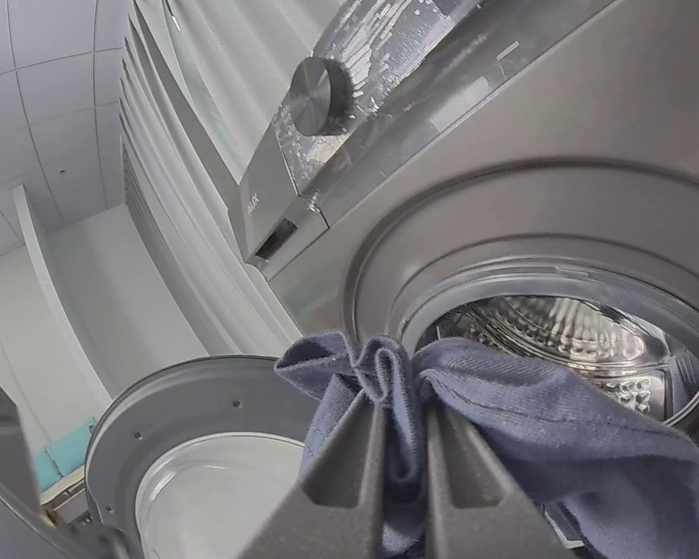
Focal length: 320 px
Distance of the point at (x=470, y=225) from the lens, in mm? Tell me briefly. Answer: The estimated depth of the point at (x=470, y=225) from the camera is 198 millimetres.
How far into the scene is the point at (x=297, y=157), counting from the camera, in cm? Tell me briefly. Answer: The point at (x=297, y=157) is at a depth of 26.0 centimetres.
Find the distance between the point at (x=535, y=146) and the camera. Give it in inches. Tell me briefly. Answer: The estimated depth of the point at (x=535, y=146) from the camera is 5.3 inches.
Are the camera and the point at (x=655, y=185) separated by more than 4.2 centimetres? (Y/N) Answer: Y
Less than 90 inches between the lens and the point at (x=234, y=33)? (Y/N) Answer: Y
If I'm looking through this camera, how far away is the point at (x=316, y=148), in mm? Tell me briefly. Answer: In camera coordinates, the point at (x=316, y=148) has a depth of 234 millimetres.
